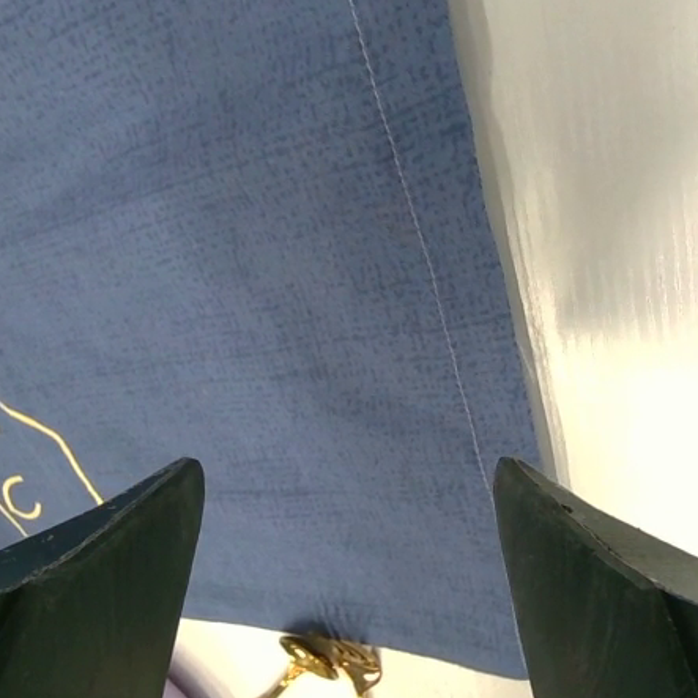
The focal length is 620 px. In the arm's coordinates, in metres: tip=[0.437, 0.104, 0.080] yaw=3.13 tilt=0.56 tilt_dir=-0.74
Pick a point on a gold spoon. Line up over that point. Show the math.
Gold spoon: pixel (304, 660)
Where the gripper would land: (427, 367)
Offset right in the picture ≈ -0.055 m
Offset up in the picture ≈ -0.185 m
Picture right, in the arm's axes = (cos(yaw), sin(yaw)) = (cos(3.13), sin(3.13)) = (-1.000, 0.012)
Picture up, in the arm's axes = (-sin(yaw), cos(yaw)) = (-0.012, -1.000)
Move = offset right · picture right + offset up · picture up = -0.055 · (-1.000, 0.012) + (-0.185) · (-0.012, -1.000) = (0.057, 0.184) m
New position = tip + move = (0.437, 0.104) + (0.057, 0.184) = (0.494, 0.288) m
Distance to move = √(0.057² + 0.184²) = 0.193 m
Lined up before the move (within 0.02 m)? 0.193 ≥ 0.02, so no
